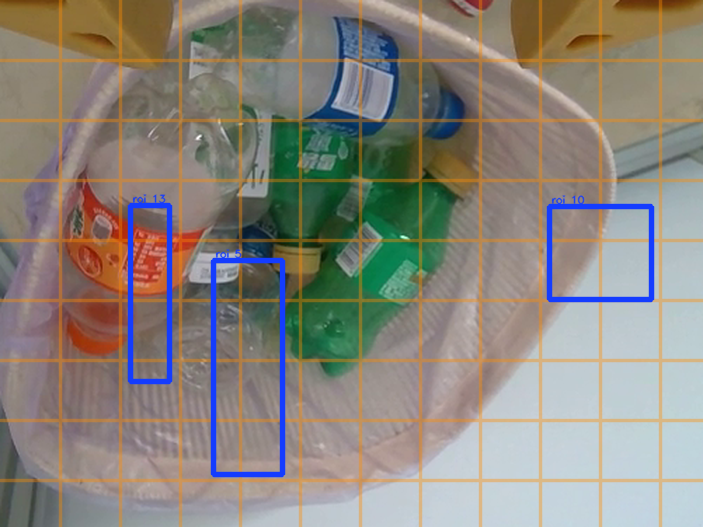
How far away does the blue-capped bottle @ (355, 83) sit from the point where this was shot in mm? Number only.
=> 267
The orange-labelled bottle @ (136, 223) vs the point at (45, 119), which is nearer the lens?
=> orange-labelled bottle @ (136, 223)
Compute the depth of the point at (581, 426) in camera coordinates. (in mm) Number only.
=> 518
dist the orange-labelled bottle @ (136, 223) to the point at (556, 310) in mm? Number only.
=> 214
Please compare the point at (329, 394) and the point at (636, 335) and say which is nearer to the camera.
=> point at (329, 394)
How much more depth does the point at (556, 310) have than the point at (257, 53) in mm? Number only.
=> 47
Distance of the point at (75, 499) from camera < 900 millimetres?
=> yes
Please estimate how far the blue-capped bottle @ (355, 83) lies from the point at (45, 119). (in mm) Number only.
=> 298
